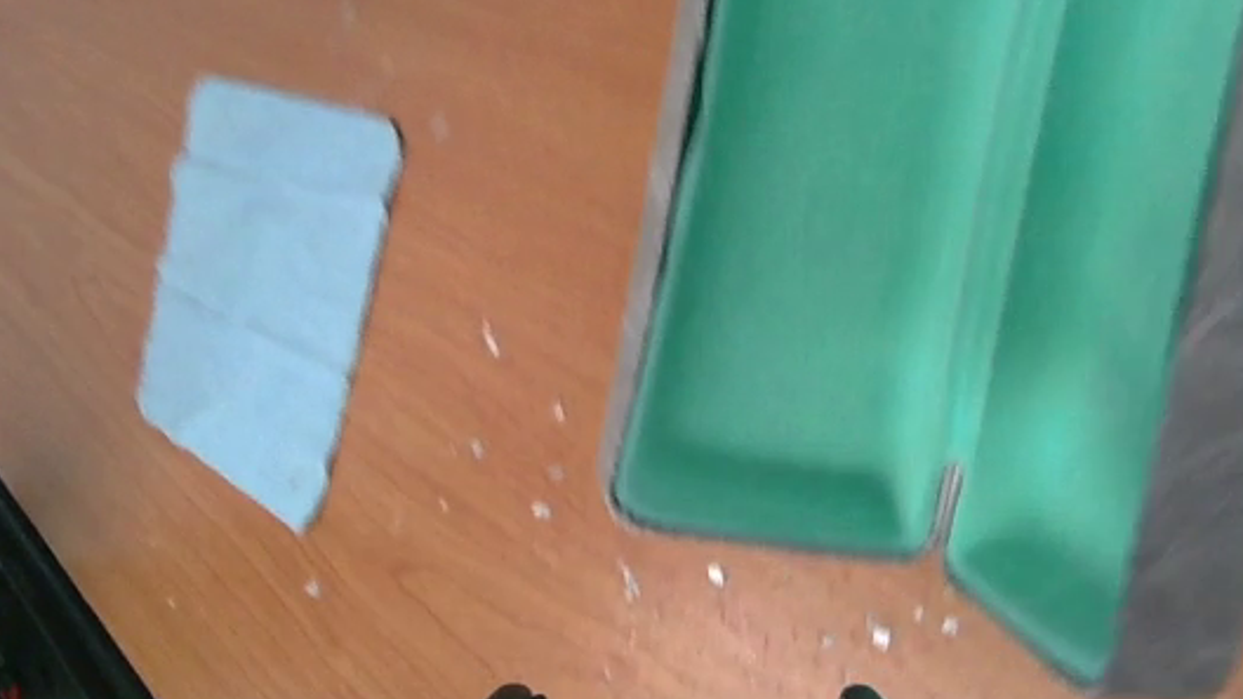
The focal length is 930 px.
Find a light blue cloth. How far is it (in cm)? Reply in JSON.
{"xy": [286, 180], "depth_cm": 32.8}
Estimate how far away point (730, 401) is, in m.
0.174
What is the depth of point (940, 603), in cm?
18.6
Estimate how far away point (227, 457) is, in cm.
34.3
